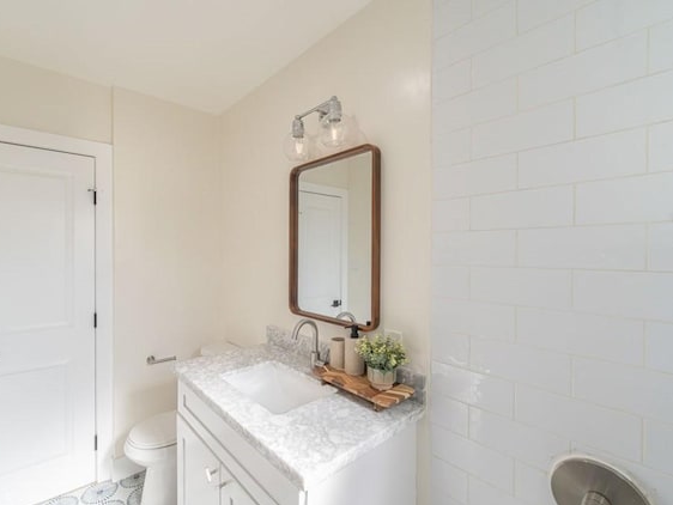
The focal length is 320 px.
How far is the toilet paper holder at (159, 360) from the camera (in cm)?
206.6
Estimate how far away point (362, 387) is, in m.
1.08
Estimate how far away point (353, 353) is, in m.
1.21
